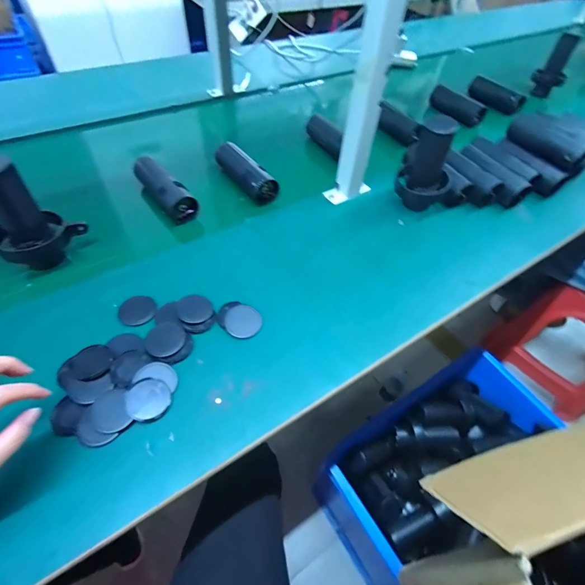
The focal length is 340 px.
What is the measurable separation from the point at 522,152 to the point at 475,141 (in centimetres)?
10.2

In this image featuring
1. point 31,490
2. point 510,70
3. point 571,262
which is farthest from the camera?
point 510,70

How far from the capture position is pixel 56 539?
1.086 ft

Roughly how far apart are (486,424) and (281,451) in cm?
58.2

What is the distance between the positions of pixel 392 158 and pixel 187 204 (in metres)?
0.475

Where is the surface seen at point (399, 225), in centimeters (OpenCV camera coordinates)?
(21.0, -13.3, 66.5)

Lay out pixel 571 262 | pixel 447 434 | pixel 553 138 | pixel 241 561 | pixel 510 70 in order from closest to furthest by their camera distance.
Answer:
pixel 241 561
pixel 553 138
pixel 447 434
pixel 571 262
pixel 510 70

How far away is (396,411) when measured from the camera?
2.707 feet

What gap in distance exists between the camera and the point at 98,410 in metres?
0.391

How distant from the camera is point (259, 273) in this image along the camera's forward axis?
61.8cm

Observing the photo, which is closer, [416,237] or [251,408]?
[251,408]

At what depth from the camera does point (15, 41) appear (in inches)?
56.73

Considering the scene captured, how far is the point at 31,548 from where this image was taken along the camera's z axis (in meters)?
0.324

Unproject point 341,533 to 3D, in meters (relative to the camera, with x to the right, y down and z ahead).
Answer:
(0.135, 0.656, 0.920)

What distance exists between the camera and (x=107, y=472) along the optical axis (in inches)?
14.33

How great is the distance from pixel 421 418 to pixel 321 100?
91.1 centimetres

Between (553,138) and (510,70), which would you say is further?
(510,70)

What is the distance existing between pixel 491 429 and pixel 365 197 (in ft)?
2.172

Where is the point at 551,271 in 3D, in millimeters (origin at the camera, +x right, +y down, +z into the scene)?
(781, -63, 1017)

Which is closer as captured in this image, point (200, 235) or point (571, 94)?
point (200, 235)

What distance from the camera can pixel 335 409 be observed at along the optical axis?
1.134 m

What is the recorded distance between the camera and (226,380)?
437 millimetres

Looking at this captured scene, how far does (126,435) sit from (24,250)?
1.052 feet
